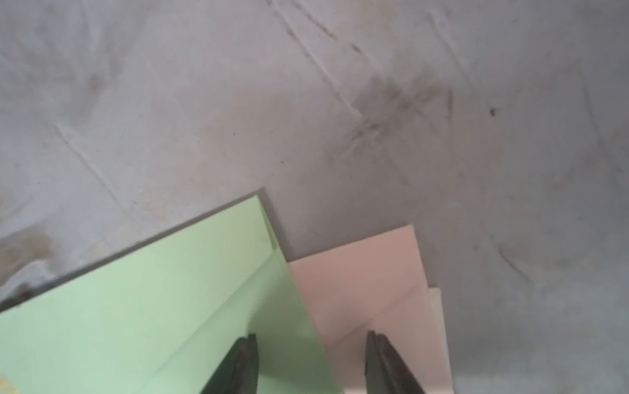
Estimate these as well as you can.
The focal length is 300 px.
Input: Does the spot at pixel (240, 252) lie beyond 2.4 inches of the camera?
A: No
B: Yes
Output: B
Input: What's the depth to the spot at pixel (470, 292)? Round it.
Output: 4 inches
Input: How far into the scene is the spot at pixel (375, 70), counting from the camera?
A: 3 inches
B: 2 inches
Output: A
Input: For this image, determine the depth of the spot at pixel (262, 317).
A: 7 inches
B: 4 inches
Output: B
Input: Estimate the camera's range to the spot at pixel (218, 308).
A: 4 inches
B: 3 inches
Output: A
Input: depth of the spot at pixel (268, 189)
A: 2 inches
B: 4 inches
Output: B
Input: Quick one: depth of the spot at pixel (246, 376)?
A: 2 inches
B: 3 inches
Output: B
